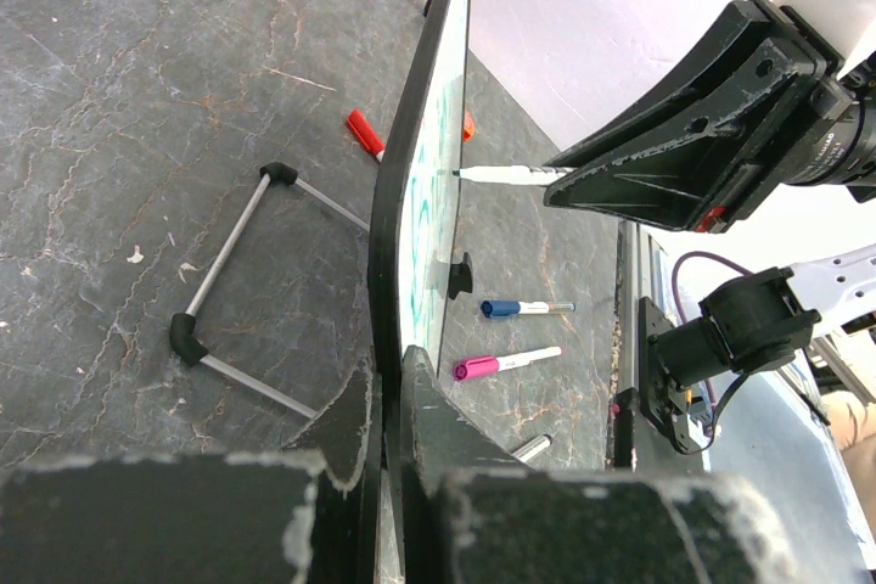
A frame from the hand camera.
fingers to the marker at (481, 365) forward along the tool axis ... 11.7 cm.
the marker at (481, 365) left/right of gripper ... Right.
